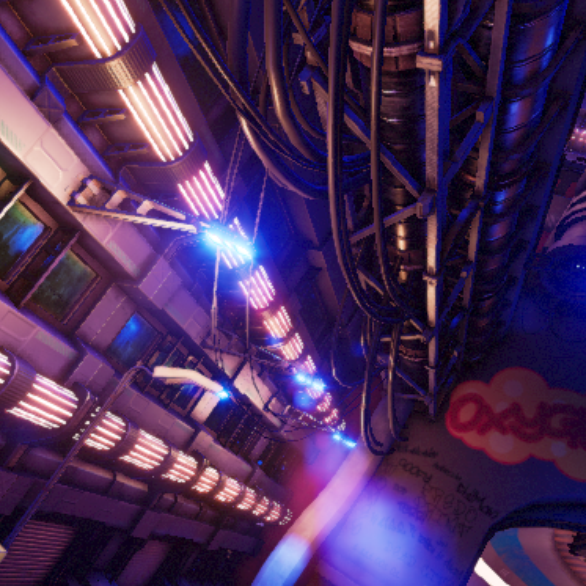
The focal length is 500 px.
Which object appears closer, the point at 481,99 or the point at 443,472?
the point at 481,99

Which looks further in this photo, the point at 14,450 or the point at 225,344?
the point at 225,344

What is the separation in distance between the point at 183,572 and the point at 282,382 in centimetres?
759

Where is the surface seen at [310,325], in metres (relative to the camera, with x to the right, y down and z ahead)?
(0.63, 1.32, 18.43)

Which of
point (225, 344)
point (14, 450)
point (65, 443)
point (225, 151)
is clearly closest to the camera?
point (14, 450)

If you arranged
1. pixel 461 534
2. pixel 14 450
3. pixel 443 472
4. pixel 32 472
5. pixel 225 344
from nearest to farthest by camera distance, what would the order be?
pixel 14 450, pixel 32 472, pixel 225 344, pixel 461 534, pixel 443 472

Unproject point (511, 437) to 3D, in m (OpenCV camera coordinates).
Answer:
(8.43, 5.65, 18.87)

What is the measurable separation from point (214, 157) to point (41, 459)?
676cm

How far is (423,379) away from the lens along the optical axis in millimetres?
17113

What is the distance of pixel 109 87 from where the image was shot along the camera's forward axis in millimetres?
7505

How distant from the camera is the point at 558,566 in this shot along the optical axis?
100 feet

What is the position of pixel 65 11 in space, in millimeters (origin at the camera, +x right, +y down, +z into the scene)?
(-2817, -3394, 6763)

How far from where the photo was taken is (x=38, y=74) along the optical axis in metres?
7.40

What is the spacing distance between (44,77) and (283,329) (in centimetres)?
834

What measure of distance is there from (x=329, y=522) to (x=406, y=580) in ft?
13.3

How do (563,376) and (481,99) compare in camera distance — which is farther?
(563,376)

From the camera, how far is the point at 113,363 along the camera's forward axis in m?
10.5

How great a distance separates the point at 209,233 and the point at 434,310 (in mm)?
7063

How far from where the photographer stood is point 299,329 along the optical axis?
52.8 ft

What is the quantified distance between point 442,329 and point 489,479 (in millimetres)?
7288

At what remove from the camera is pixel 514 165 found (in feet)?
37.5

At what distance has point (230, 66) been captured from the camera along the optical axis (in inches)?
212

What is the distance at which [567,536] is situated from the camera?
26.0m
